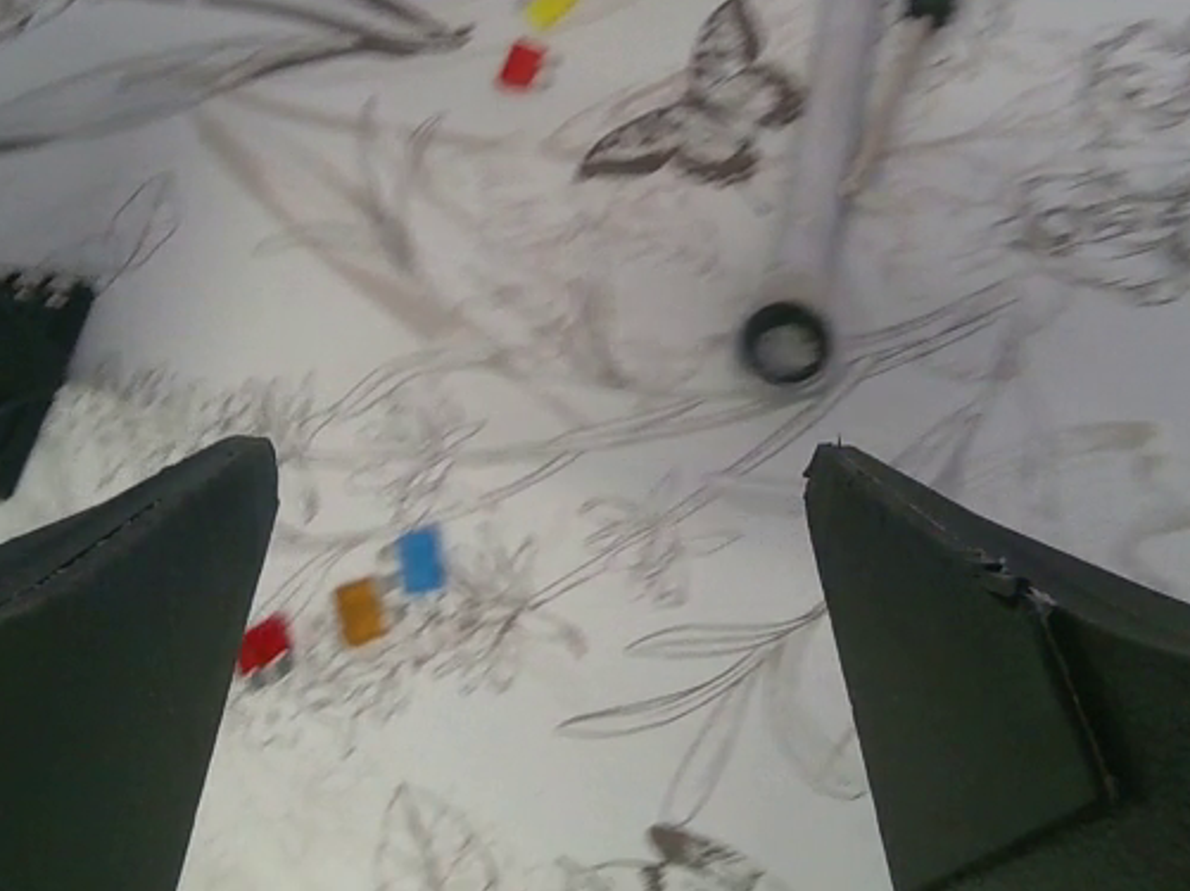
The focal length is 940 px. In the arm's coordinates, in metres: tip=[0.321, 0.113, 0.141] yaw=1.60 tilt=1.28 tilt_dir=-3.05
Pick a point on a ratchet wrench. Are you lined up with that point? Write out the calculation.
Ratchet wrench: at (832, 131)
Going straight down, the gripper lands at: (630, 589)
Error right in the picture ≈ 0.072 m
Error up in the picture ≈ 0.141 m
Picture right, in the arm's axes = (cos(yaw), sin(yaw)) = (cos(1.60), sin(1.60)) = (-0.029, 1.000)
Picture up, in the arm's axes = (-sin(yaw), cos(yaw)) = (-1.000, -0.029)
Move = error right × picture right + error up × picture up = 0.072 × (-0.029, 1.000) + 0.141 × (-1.000, -0.029) = (-0.143, 0.068) m
Goal = tip + move = (0.321, 0.113) + (-0.143, 0.068) = (0.178, 0.181) m
Distance to move = √((-0.143)² + 0.068²) = 0.158 m
Lined up (within 0.02 m)? 0.158 ≥ 0.02, so no
